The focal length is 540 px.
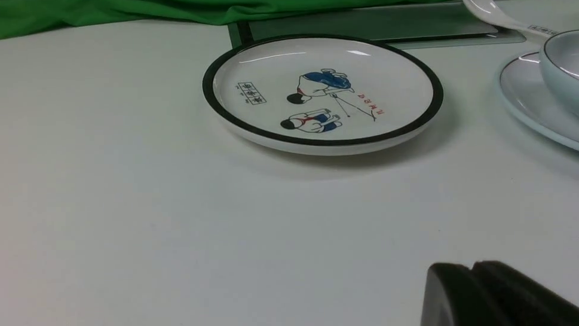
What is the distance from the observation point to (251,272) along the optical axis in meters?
0.297

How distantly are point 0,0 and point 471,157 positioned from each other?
0.474 metres

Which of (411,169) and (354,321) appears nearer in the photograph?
(354,321)

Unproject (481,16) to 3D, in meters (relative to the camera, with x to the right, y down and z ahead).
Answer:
(0.201, -0.154, 0.583)

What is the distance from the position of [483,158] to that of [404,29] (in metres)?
0.230

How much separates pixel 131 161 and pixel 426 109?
21.7 centimetres

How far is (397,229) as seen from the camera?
330 mm

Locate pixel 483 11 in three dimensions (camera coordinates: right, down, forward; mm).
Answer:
(204, -160, 586)

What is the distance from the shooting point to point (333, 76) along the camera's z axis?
477 millimetres

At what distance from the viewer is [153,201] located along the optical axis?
0.343 meters

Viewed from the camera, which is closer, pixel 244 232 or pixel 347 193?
pixel 244 232

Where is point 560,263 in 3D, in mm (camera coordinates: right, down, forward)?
(151, 56, 312)

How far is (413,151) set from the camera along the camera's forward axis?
15.68 inches

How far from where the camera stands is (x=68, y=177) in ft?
1.184

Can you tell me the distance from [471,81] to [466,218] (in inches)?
7.54

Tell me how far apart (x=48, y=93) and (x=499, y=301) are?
0.438m

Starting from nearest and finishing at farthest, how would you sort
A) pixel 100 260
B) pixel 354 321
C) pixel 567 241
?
pixel 354 321 < pixel 100 260 < pixel 567 241

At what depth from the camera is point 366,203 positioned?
34.9 centimetres

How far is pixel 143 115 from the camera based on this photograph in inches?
16.95

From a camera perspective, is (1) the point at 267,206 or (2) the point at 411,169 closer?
(1) the point at 267,206

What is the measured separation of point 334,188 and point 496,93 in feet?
0.656

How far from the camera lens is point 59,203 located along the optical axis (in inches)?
13.34

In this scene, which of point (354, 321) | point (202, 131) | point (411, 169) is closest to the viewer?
point (354, 321)
